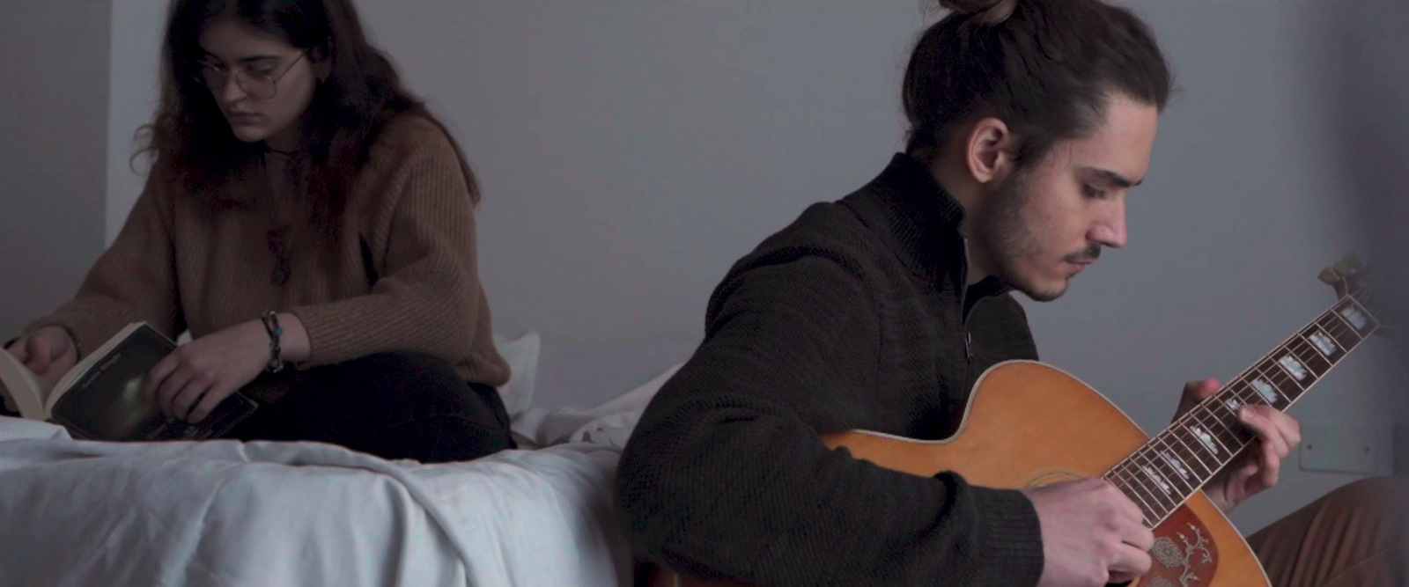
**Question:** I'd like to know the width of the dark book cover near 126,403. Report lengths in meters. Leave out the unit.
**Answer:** 0.14

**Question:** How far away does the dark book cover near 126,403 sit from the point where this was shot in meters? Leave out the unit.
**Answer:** 2.42

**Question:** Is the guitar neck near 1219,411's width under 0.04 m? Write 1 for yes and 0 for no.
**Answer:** 0

